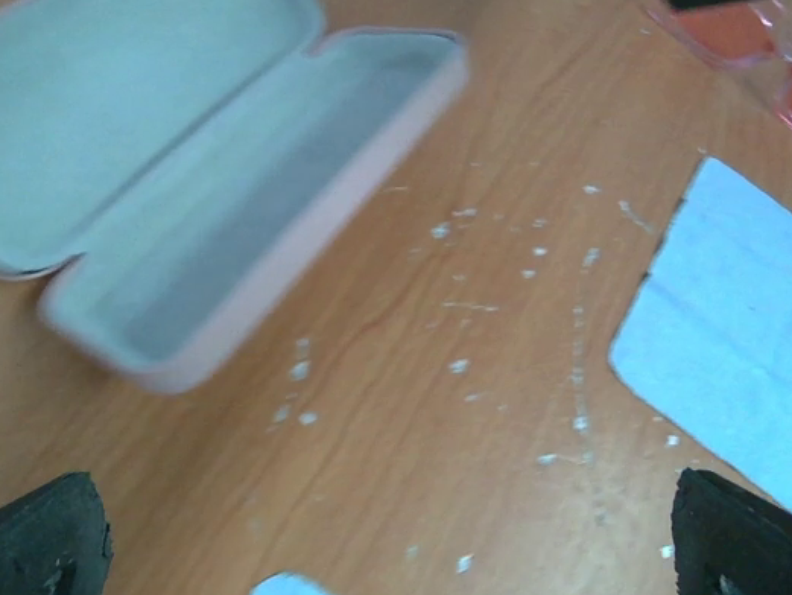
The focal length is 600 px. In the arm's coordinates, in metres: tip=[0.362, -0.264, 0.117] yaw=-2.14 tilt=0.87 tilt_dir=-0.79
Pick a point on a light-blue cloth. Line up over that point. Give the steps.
Light-blue cloth: pixel (742, 341)
Where the gripper would land: (305, 527)
Gap right in the image: about 0.188 m
Gap up in the image: about 0.076 m
Image right, in the arm's axes = (cos(yaw), sin(yaw)) = (cos(-2.14), sin(-2.14)) = (-0.539, -0.842)
Image up, in the arm's axes = (-sin(yaw), cos(yaw)) = (0.842, -0.539)
Move = gap right * image right + gap up * image up = 0.188 * (-0.539, -0.842) + 0.076 * (0.842, -0.539) = (-0.037, -0.199) m
New position = tip + move = (0.362, -0.264) + (-0.037, -0.199) = (0.325, -0.463) m
Distance to move = sqrt((-0.037)^2 + (-0.199)^2) = 0.202 m
Lined up already (within 0.02 m)? 0.202 >= 0.02, so no
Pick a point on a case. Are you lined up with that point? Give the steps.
Case: pixel (151, 133)
Where the gripper would land: (305, 527)
Gap right in the image: about -0.065 m
Gap up in the image: about 0.135 m
Image right, in the arm's axes = (cos(yaw), sin(yaw)) = (cos(-2.14), sin(-2.14)) = (-0.539, -0.842)
Image up, in the arm's axes = (-sin(yaw), cos(yaw)) = (0.842, -0.539)
Move = gap right * image right + gap up * image up = -0.065 * (-0.539, -0.842) + 0.135 * (0.842, -0.539) = (0.149, -0.018) m
New position = tip + move = (0.362, -0.264) + (0.149, -0.018) = (0.511, -0.282) m
Distance to move = sqrt(0.149^2 + (-0.018)^2) = 0.150 m
Lined up (within 0.02 m)? 0.150 >= 0.02, so no
